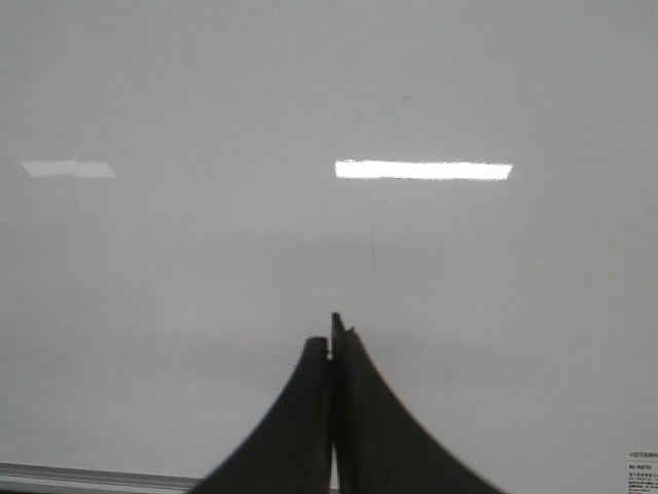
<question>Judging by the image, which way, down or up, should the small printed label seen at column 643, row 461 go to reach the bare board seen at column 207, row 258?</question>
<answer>Up</answer>
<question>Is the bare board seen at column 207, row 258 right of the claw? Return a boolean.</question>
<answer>False</answer>
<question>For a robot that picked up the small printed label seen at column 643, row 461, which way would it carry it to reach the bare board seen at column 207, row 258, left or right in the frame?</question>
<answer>Left</answer>
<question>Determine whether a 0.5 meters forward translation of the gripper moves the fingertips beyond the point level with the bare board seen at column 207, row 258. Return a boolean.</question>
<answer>True</answer>
